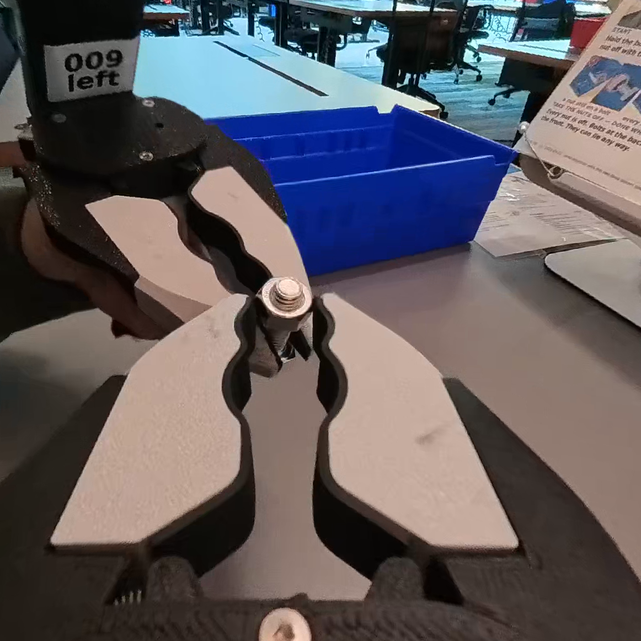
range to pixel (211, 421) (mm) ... 81
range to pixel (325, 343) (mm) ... 106
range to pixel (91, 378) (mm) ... 311
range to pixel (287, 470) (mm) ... 267
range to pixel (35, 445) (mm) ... 262
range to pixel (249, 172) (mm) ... 193
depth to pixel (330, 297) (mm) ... 124
